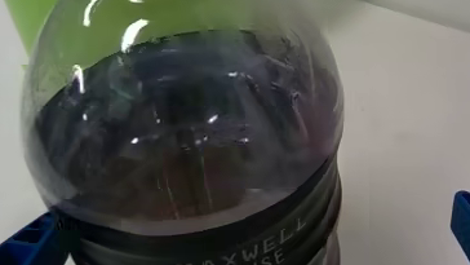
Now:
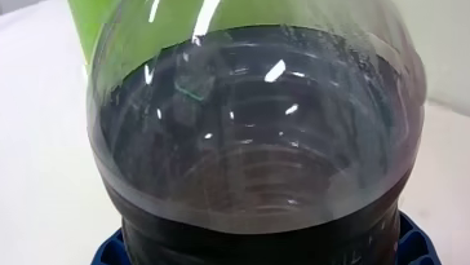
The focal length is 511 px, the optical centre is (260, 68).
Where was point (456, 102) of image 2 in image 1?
[435, 14]
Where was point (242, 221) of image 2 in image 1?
moved
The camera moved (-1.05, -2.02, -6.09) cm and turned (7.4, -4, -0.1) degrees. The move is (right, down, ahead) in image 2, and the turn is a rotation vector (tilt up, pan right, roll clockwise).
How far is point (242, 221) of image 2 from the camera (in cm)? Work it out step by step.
Match in image 1: it moved, so can't triangulate
Depth ≈ 8.6 cm
